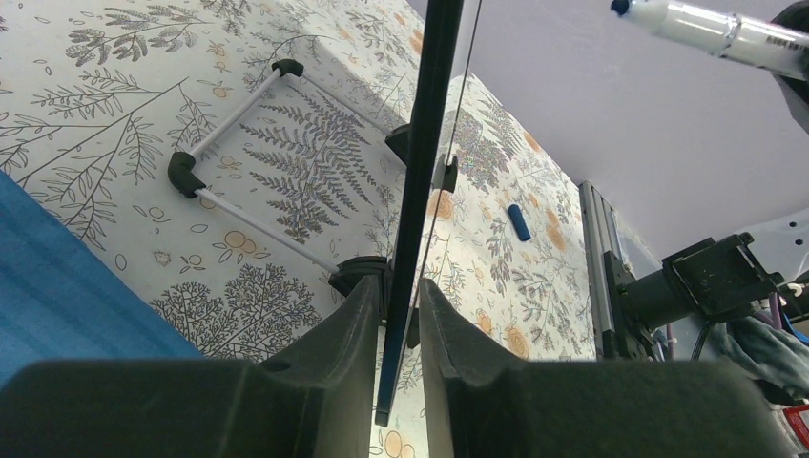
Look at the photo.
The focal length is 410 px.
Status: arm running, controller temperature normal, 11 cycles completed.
[request] Is it a move to the right to line the TCP up with the small blue cap at 518,222?
[reply] yes
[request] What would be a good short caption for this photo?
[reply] Robot workspace with a leaf-patterned tablecloth
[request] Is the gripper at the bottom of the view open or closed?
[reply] The gripper looks open, with a gap between its two dark fingers.
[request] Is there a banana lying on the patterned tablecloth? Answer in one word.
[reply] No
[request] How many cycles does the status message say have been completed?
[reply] The status message says 11 cycles have been completed.
